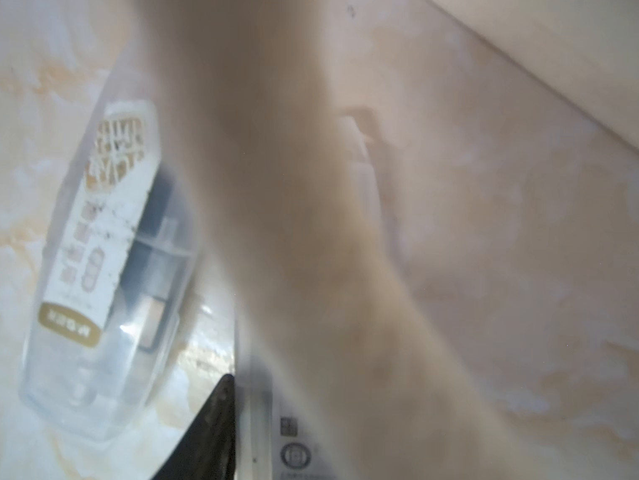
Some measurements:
What's the distance to point (179,224) from the camera position? A rough figure will do. Spell it out. eighty-seven millimetres
I'm wondering how far point (13,374) is from point (268,401). A rough figure will do. Spell it out. one hundred six millimetres
If I'm looking through this camera, how far away is point (13,374)? A rough figure will do. Spell it out. one hundred four millimetres
Estimate the real-world distance between point (546,38) and point (179,224). A rough figure will do. Spell it out. one hundred thirty-eight millimetres
More than 220 millimetres between the camera and point (178,404)? Yes or no? no
